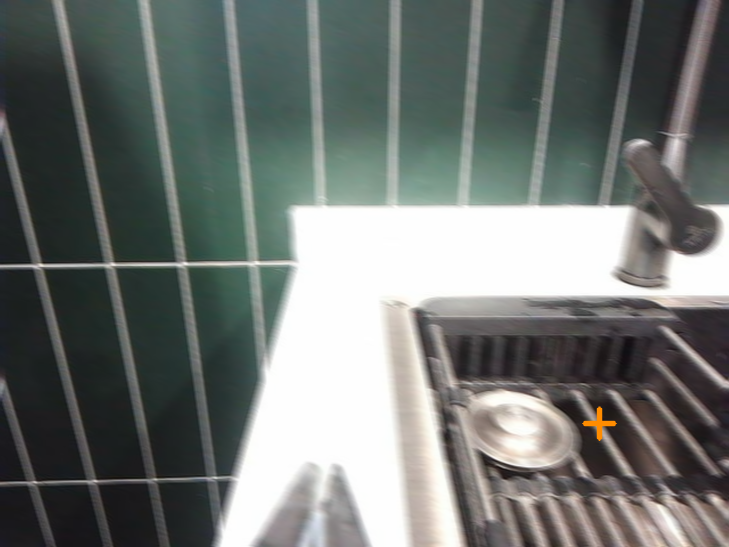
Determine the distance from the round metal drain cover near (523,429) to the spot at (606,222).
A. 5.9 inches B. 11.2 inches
B
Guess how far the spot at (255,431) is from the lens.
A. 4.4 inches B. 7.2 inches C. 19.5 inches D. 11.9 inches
D
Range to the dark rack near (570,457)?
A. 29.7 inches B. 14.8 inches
B
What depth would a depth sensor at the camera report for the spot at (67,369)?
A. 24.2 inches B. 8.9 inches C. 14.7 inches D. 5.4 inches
A
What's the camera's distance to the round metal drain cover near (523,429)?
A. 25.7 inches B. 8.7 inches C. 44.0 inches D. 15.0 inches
D
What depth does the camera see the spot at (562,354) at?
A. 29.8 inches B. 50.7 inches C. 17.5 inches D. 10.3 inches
C
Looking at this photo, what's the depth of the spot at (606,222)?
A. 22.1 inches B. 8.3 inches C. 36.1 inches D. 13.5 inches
A
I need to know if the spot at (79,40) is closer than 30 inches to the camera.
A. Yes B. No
A
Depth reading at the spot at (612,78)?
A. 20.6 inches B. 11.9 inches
A
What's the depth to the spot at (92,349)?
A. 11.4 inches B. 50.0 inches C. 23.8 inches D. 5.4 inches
C
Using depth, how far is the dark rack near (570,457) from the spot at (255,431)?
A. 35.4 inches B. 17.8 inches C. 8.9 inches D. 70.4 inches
C
